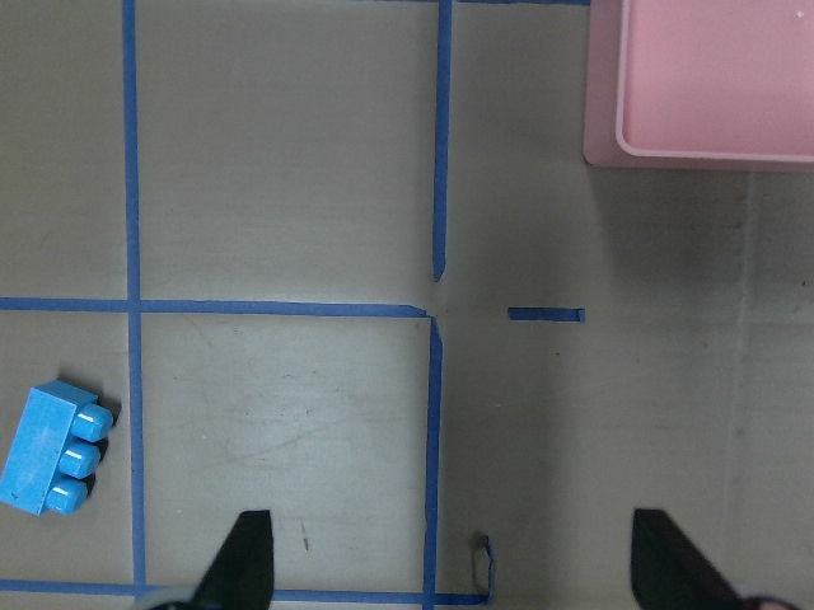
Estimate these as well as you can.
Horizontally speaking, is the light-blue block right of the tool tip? no
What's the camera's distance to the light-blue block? approximately 44.9 cm
